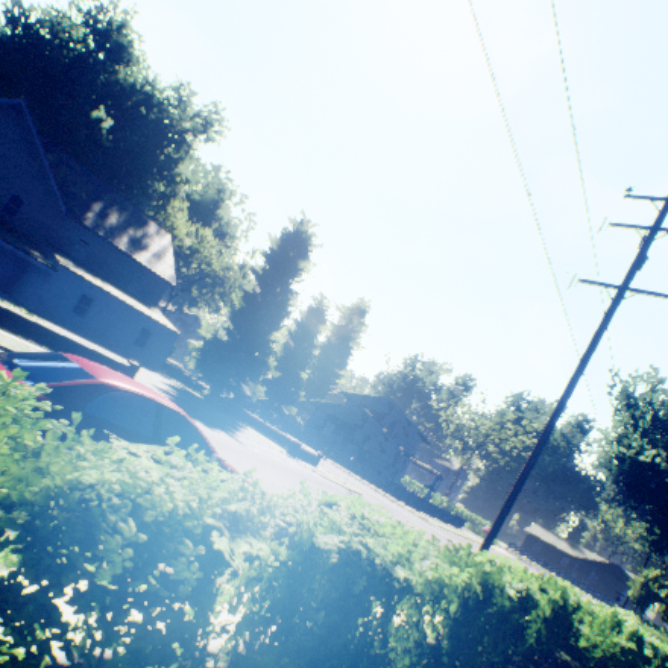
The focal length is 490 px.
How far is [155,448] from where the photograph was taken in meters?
2.80

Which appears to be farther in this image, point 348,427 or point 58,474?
point 348,427

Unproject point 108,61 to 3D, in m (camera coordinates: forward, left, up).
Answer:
(50.88, 22.78, 26.72)

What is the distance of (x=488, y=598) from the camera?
6800 millimetres

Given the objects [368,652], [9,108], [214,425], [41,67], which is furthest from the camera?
[41,67]

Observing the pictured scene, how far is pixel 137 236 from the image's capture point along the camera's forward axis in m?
40.9

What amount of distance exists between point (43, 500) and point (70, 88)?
56.6 meters

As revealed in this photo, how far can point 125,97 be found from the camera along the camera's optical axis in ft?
158

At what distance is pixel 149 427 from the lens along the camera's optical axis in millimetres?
6167

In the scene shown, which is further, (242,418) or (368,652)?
(242,418)

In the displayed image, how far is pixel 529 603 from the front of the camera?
7749 millimetres

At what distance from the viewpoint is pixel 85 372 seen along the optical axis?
576cm

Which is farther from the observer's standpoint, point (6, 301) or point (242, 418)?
point (242, 418)

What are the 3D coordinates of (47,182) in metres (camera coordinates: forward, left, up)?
(33.33, 19.62, 10.05)

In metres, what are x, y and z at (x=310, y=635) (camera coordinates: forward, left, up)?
(3.35, 0.18, -2.25)

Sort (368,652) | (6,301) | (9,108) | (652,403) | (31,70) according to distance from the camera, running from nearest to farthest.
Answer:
(368,652) < (6,301) < (652,403) < (9,108) < (31,70)

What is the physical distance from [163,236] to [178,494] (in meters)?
46.0

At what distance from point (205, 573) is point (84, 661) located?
153 centimetres

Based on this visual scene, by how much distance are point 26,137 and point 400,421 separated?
159 feet

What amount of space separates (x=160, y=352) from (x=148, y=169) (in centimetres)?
2110

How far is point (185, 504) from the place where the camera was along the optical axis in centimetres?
245

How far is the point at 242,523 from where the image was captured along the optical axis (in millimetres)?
2667

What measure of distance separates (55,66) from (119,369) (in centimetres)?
4022
